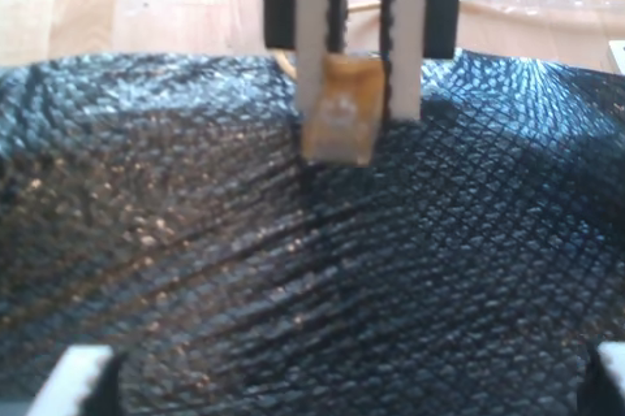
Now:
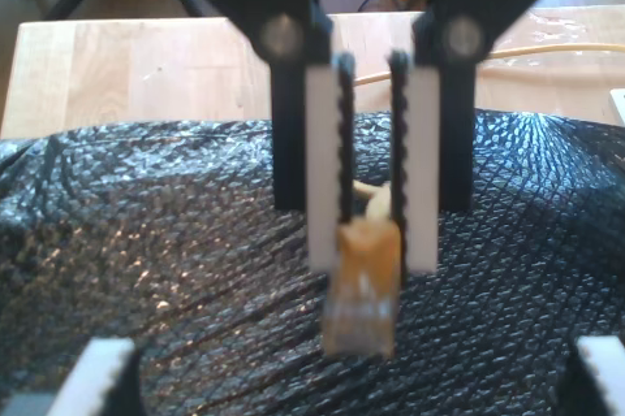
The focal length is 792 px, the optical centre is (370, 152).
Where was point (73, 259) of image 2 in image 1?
[55, 190]
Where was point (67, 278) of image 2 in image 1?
[48, 210]
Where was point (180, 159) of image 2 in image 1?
[166, 92]
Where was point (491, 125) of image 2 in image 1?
[488, 69]
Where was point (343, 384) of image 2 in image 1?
[332, 323]
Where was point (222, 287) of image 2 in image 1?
[209, 224]
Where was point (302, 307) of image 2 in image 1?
[291, 246]
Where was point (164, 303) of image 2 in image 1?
[149, 238]
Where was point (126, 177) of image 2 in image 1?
[110, 109]
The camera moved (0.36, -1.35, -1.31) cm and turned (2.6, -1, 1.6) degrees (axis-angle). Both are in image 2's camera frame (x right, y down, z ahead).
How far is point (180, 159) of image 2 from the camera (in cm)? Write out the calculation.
In image 1: (166, 92)
Lens distortion: small
Without the rotation = (166, 92) rotated by (-2.6, 1, -1.6) degrees = (180, 134)
Disparity in y = 134 - 159 = -25 px
Pixels from centre = 134 - 152 = -18 px
Depth = (focal length * move down - pixels from centre * move ahead) / disparity = (792 * (-1.35) - (-18) * (-1.31)) / (-25) = (-1069.2 - 23.58) / (-25) = -1092.78 / (-25) = 43.7 cm
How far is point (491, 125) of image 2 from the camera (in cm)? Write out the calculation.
In image 1: (488, 69)
Lens distortion: small
Without the rotation = (488, 69) rotated by (-2.6, 1, -1.6) degrees = (500, 102)
Disparity in y = 102 - 125 = -23 px
Pixels from centre = 102 - 152 = -50 px
Depth = (focal length * move down - pixels from centre * move ahead) / disparity = (792 * (-1.35) - (-50) * (-1.31)) / (-23) = (-1069.2 - 65.5) / (-23) = -1134.7 / (-23) = 49.3 cm
